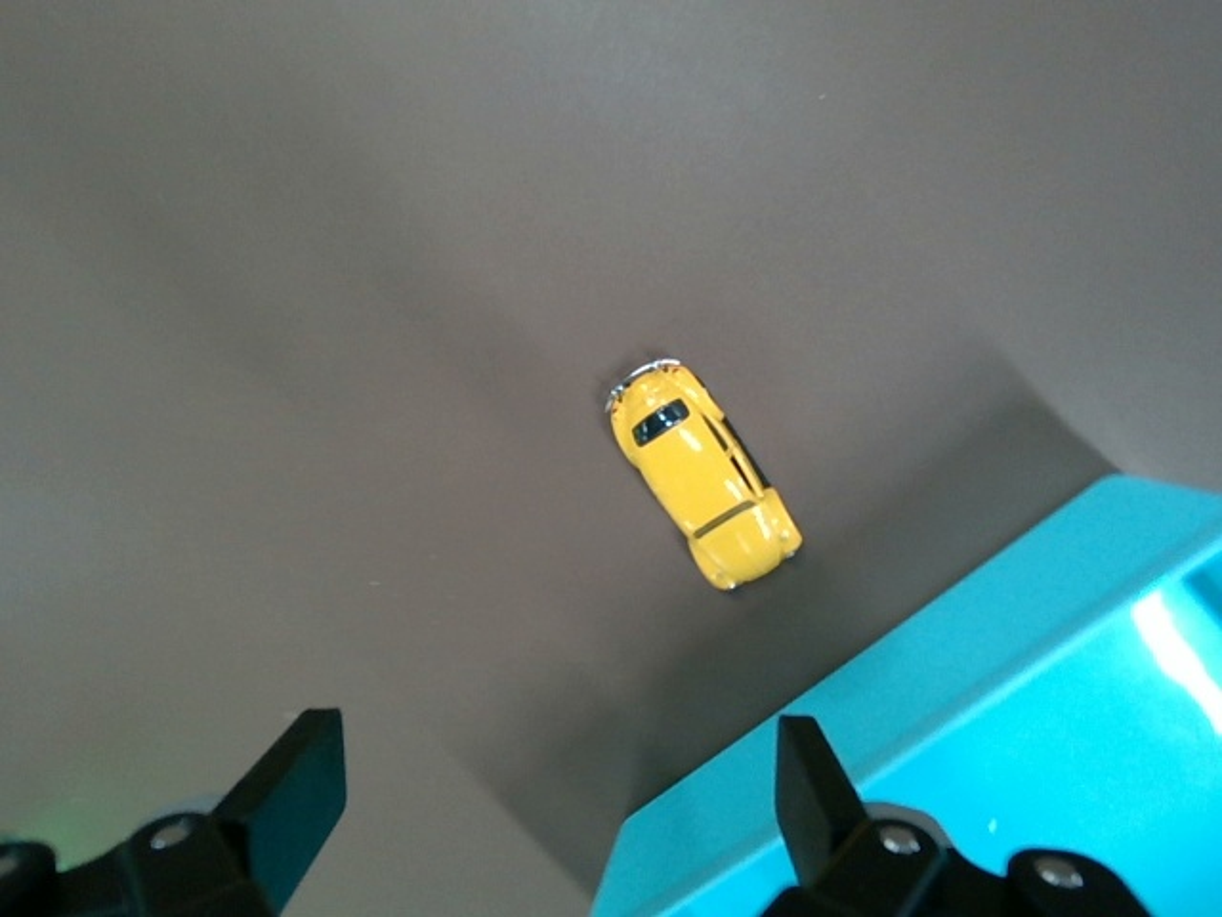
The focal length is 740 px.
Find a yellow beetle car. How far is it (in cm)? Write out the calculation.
Position in the image: (673, 430)
Edge pixels: (634, 371), (765, 572)
Size in pixels = √((765 − 634)² + (572 − 371)²) = 240 px
Real size ≈ 10.9 cm
Depth = focal length × real size / size in pixels = 740 × 10.9 / 240 = 33.6 cm
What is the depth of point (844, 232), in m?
0.318
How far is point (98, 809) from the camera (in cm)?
43.6
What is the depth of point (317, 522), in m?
0.379
